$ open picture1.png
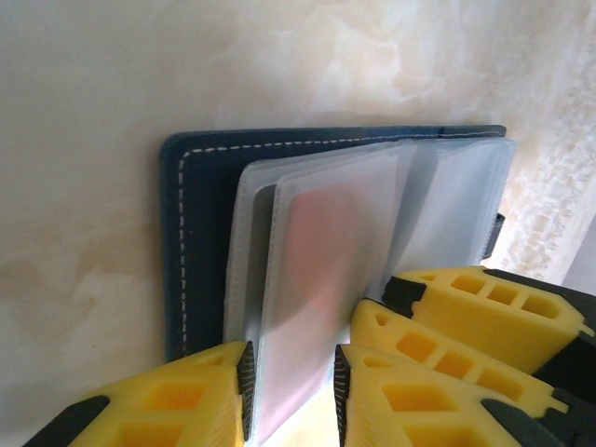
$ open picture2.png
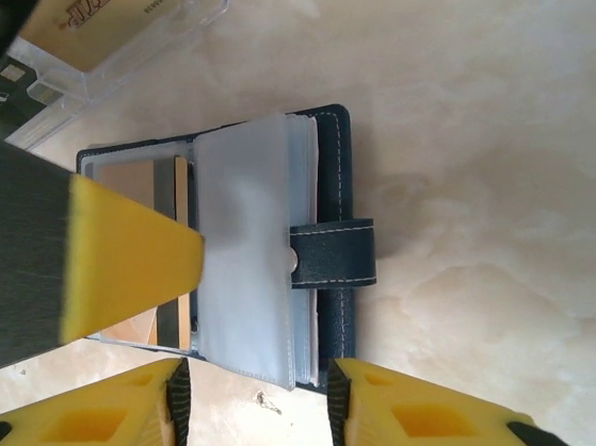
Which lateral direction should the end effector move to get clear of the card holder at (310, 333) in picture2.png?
Left.
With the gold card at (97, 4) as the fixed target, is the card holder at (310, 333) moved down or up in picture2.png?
Up.
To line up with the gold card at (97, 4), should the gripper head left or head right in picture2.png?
Left.
